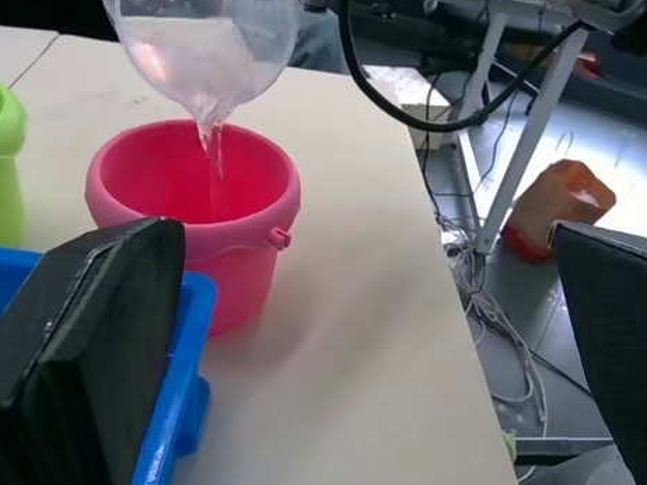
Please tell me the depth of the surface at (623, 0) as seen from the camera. The estimated depth of the surface at (623, 0) from the camera is 321 mm.
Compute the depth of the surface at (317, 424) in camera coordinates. The scene depth at the surface at (317, 424) is 295 mm.
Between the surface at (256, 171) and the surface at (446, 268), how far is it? Taking depth into account, the surface at (446, 268) and the surface at (256, 171) are 166 mm apart.
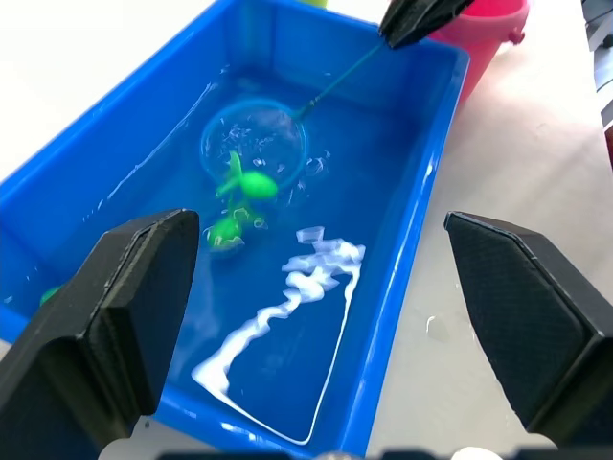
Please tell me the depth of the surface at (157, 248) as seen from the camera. The estimated depth of the surface at (157, 248) from the camera is 69 mm.
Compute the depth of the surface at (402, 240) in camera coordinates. The scene depth at the surface at (402, 240) is 180 mm.
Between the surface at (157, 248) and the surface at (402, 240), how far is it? Taking depth into account, the surface at (402, 240) and the surface at (157, 248) are 133 mm apart.
